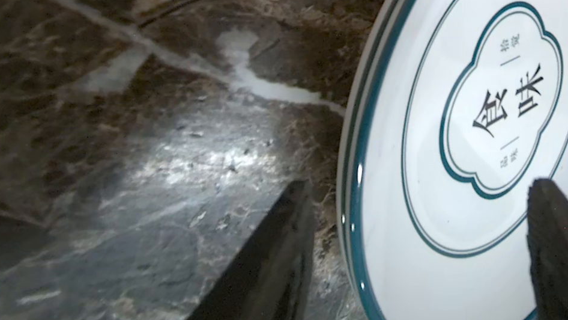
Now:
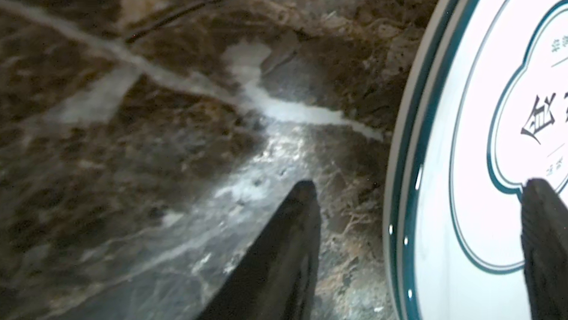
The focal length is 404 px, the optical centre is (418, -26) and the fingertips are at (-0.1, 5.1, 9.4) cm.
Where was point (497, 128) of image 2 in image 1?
[449, 119]
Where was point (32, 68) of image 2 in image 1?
[65, 46]
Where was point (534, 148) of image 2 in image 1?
[487, 140]
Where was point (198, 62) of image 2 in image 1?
[196, 45]
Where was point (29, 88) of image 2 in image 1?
[62, 62]
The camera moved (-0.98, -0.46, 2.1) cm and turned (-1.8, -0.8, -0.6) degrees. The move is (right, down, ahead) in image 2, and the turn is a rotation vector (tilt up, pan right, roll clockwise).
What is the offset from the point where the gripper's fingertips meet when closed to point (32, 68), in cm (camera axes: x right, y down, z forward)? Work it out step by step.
In image 1: (65, 46)
Lens distortion: small
Without the rotation = (65, 46) rotated by (1.8, 0.8, 0.6) degrees = (76, 29)
Parallax in x = 76 - 32 = 44 px
Pixels from centre = 76 - 418 = -342 px
Depth = (focal length × move right - pixels from centre × move ahead) / parallax = (404 × (-0.98) - (-342) × 2.1) / 44 = (-395.92 - (-718.2)) / 44 = 322.28 / 44 = 7.3 cm
Right of the camera = (x - centre x) × depth / focal length = (32 - 418) × 7.3 / 404 = -7.0 cm
Down from the camera = (y - centre y) × depth / focal length = (68 - (-26)) × 7.3 / 404 = 1.7 cm
Offset = (right, down, depth) - fingertips = (-7.0, 1.7, 7.3) - (-0.1, 5.1, 9.4) = (-6.9, -3.4, -2.1) cm
Between the fingers? no
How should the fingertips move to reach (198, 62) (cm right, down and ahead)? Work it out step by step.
In image 1: (196, 45)
Lens distortion: small
Without the rotation = (196, 45) rotated by (1.8, 0.8, 0.6) degrees = (204, 29)
Parallax in y = 29 - 62 = -33 px
Pixels from centre = 29 - (-26) = 55 px
Depth = (focal length × move down - pixels from centre × move ahead) / parallax = (404 × (-0.46) - 55 × 2.1) / (-33) = (-185.84 - 115.5) / (-33) = -301.34 / (-33) = 9.1 cm
Right of the camera = (x - centre x) × depth / focal length = (198 - 418) × 9.1 / 404 = -5.0 cm
Down from the camera = (y - centre y) × depth / focal length = (62 - (-26)) × 9.1 / 404 = 2.0 cm
Offset = (right, down, depth) - fingertips = (-5.0, 2.0, 9.1) - (-0.1, 5.1, 9.4) = (-4.9, -3.1, -0.3) cm
Between the fingers? no
